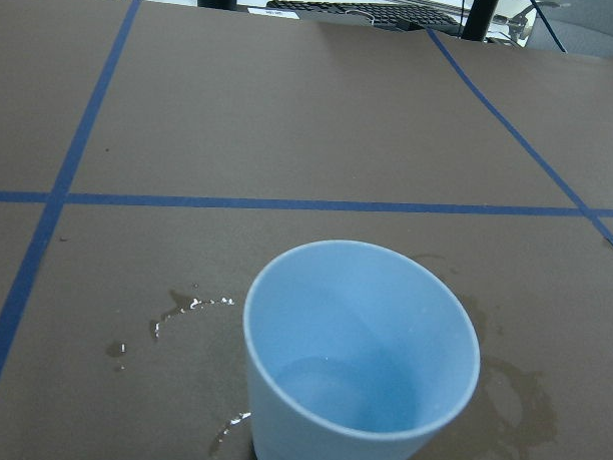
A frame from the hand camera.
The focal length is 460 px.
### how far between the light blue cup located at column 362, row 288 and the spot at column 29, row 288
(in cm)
approximately 17.3 cm

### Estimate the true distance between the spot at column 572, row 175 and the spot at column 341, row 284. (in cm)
approximately 33.9 cm

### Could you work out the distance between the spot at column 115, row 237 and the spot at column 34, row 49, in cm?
approximately 27.7 cm

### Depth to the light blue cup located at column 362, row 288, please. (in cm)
approximately 18.6 cm

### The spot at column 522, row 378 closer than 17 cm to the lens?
no

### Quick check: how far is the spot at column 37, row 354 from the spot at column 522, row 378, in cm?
approximately 24.2 cm

